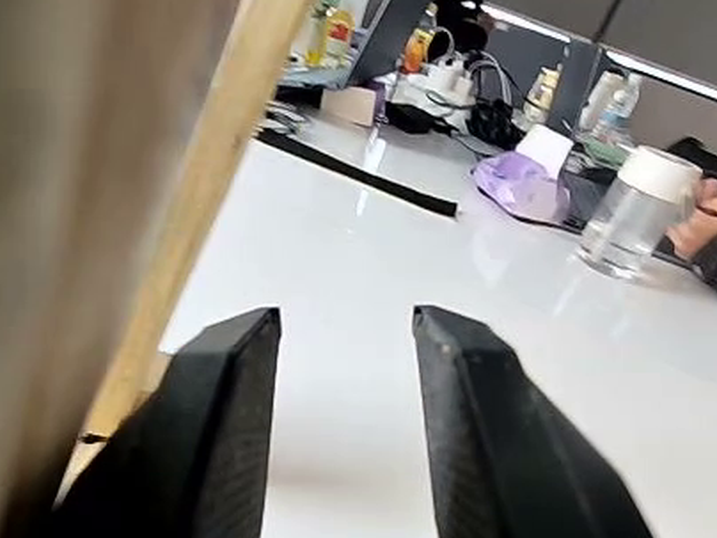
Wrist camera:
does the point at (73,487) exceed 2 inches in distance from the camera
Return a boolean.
true
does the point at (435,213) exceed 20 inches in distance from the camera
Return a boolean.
true
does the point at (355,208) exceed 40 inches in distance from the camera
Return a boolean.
false
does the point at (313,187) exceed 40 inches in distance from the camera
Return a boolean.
false
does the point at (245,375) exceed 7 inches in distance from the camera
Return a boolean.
false
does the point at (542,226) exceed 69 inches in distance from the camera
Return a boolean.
false
